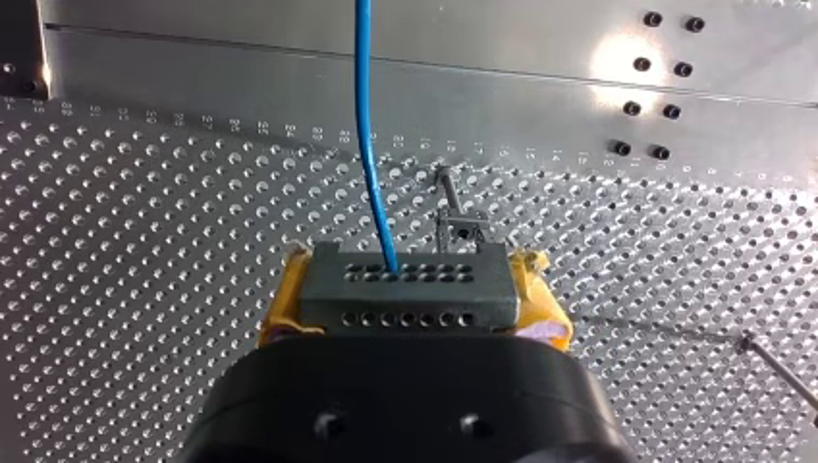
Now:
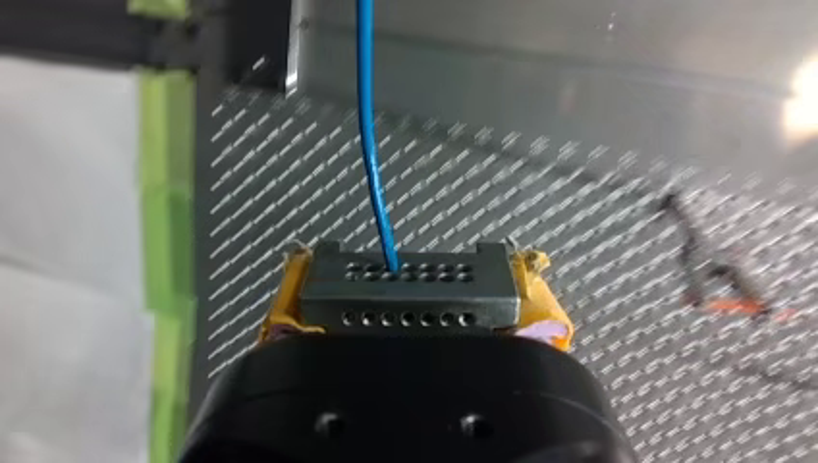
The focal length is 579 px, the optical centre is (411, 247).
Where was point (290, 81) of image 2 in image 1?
[50, 86]
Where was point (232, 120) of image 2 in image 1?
out of view
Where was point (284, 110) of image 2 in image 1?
[46, 117]
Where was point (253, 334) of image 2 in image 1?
[48, 358]
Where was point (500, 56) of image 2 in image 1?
[267, 53]
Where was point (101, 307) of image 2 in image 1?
out of view
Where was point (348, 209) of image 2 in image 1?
[133, 214]
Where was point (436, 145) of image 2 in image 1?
[217, 143]
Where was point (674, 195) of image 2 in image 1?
[441, 175]
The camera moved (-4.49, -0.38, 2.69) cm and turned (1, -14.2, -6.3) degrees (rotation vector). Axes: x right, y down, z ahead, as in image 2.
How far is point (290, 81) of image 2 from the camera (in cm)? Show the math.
In image 1: (50, 86)
Lens distortion: small
Corrected for the turn = (50, 86) rotated by (-1, 14.2, 6.3) degrees = (243, 86)
Disparity in x = 243 − 290 = -47 px
Pixels from centre = 243 − 411 = -168 px
Depth = (focal length × move right − pixels from centre × move ahead) / disparity = (579 × (-4.49) − (-168) × 2.69) / (-47) = (-2599.71 − (-451.92)) / (-47) = -2147.79 / (-47) = 45.7 cm
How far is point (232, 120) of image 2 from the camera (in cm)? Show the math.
In image 1: out of view, so can't triangulate
Estimated depth ≈ 48.8 cm
